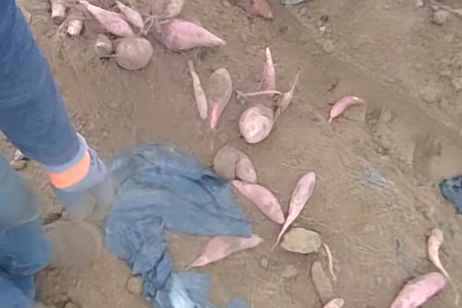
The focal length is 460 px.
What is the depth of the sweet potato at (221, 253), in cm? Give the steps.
Edges: (188, 268), (261, 238)
Actual span ≈ 19.0 cm
Span in pixels = √((261 − 188)² + (268 − 238)²) = 79 px
Depth = focal length × actual span ÷ span in pixels = 460 × 19.0 ÷ 79 = 110.6 cm
